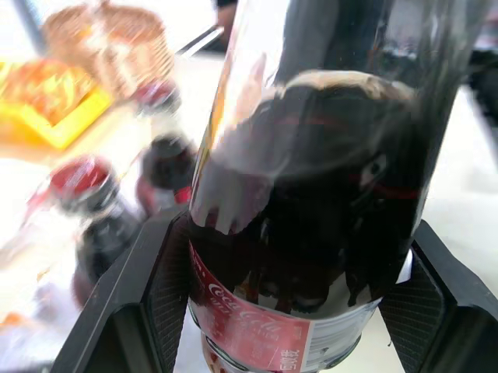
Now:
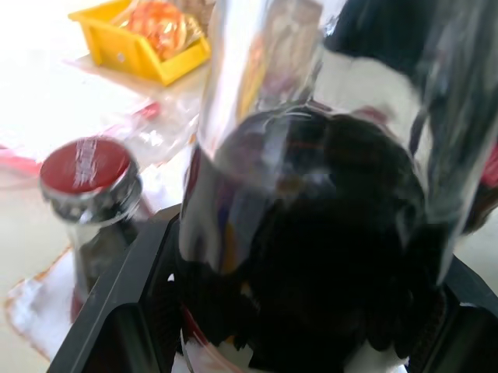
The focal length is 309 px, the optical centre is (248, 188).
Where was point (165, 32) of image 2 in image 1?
[50, 92]
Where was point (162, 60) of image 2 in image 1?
[52, 124]
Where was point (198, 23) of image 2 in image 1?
[88, 73]
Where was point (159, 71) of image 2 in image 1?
[51, 137]
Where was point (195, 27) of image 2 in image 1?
[84, 79]
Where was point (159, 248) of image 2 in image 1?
on the gripper
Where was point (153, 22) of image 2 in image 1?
[34, 85]
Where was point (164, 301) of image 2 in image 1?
on the gripper
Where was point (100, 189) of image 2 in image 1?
moved
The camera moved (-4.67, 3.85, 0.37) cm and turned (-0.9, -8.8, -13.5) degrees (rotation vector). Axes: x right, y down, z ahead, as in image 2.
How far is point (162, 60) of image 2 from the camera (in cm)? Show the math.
Same point in image 1: (52, 124)
Lens distortion: small
Without the rotation = (52, 124) rotated by (0.9, 8.8, 13.5) degrees = (131, 88)
Parallax in x = 131 - 162 = -31 px
Pixels from centre = 131 - 248 = -117 px
Depth = (focal length * move right - pixels from centre * move ahead) / parallax = (309 * (-4.67) - (-117) * 0.37) / (-31) = (-1443.03 - (-43.29)) / (-31) = -1399.74 / (-31) = 45.2 cm
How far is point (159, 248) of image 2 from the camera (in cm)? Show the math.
Same point in image 1: it moves with the camera, so can't triangulate
Estimated depth ~ 7.0 cm
